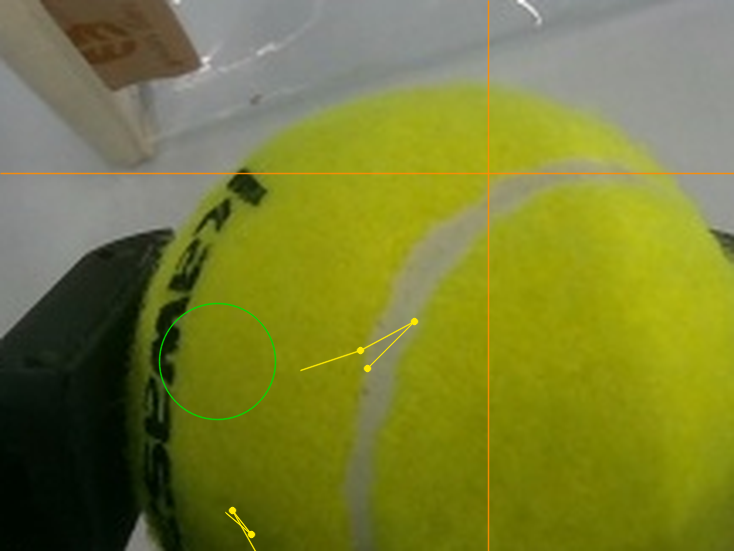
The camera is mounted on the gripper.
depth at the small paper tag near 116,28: 121 mm
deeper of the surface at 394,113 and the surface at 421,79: The surface at 421,79
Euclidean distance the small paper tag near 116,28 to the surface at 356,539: 96 mm
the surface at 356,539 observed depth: 60 mm
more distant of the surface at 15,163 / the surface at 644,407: The surface at 15,163
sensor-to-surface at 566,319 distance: 61 mm
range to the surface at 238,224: 69 mm
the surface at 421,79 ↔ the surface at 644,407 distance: 118 mm
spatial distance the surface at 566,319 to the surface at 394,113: 26 mm
